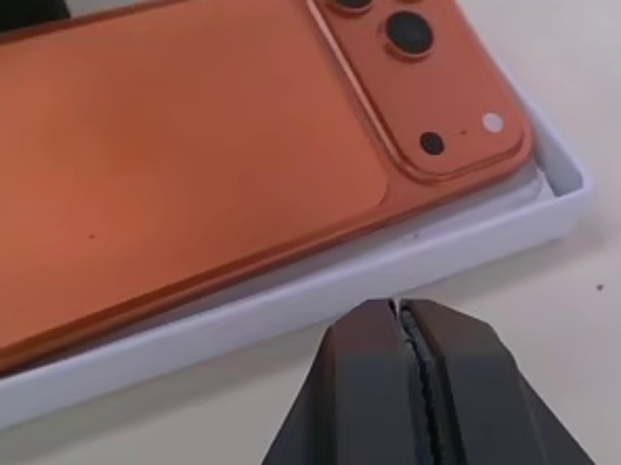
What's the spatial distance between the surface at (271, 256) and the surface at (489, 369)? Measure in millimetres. 116 mm
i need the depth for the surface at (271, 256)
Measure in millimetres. 188 mm
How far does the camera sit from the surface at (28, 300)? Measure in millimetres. 173 mm
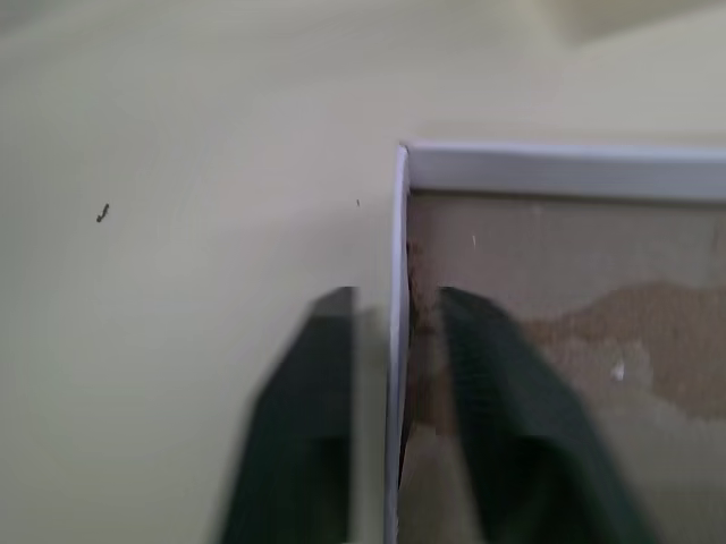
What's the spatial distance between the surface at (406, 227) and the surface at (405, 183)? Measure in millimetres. 12 mm
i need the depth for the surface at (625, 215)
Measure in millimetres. 114 mm
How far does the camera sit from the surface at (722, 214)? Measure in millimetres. 113 mm
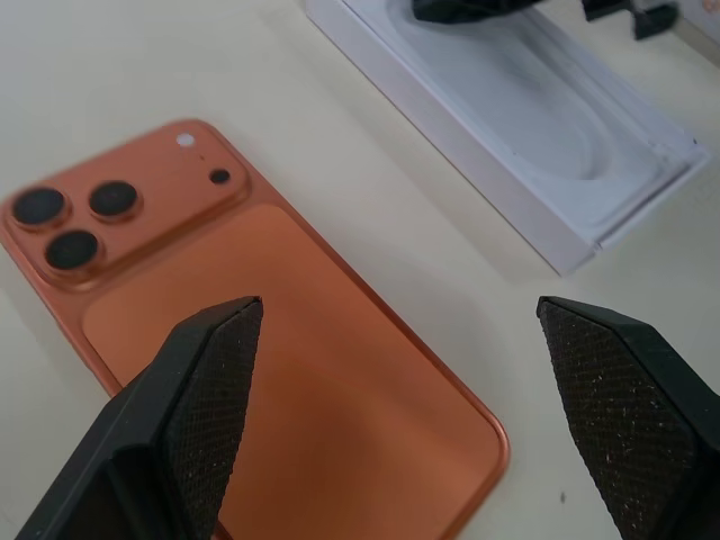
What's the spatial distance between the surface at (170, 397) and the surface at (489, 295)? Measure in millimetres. 134 mm
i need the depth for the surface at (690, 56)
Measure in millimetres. 264 mm
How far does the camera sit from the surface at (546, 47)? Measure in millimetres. 218 mm
